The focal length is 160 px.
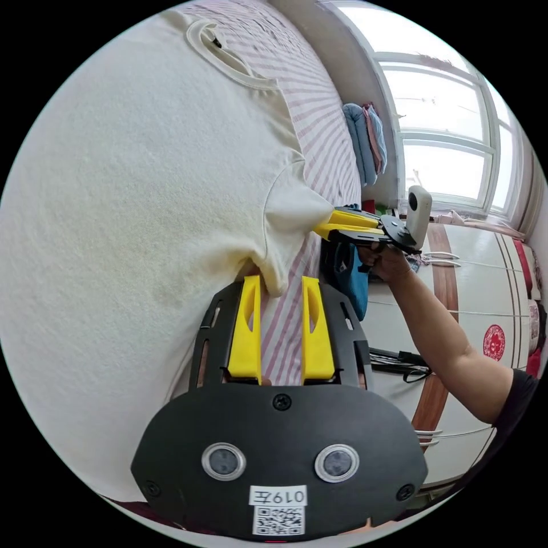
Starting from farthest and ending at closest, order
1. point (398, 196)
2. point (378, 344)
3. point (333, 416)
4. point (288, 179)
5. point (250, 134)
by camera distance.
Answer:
1. point (398, 196)
2. point (378, 344)
3. point (288, 179)
4. point (250, 134)
5. point (333, 416)

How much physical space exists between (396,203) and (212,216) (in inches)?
91.53

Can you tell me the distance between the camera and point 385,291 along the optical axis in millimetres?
1220

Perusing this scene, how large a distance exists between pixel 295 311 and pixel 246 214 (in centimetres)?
19.2

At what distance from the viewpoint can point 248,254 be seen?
0.175m

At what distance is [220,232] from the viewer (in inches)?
5.90

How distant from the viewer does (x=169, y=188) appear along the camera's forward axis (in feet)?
0.341

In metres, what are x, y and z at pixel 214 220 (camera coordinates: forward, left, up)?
(0.144, 0.060, 0.055)

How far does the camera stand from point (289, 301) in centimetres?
27.0

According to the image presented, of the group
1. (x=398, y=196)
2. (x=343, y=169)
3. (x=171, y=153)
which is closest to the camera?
(x=171, y=153)

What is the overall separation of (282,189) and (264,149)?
0.218ft

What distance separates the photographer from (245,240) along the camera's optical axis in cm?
17.4

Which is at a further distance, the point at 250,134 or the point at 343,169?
the point at 343,169

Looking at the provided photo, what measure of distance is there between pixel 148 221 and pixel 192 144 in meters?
0.087

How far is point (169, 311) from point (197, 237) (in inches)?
2.71

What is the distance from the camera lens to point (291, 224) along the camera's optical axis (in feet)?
0.751

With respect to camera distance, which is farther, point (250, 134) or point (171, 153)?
point (250, 134)

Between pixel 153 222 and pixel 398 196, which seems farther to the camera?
pixel 398 196

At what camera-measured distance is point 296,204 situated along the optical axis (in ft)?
0.747

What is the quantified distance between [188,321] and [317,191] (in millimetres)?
386

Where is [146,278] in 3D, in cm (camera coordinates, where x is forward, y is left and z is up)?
(10.0, 10.0, -0.1)

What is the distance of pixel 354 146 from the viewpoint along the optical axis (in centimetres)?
83.9

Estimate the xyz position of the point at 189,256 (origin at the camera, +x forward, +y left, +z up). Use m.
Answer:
(0.126, 0.075, 0.018)
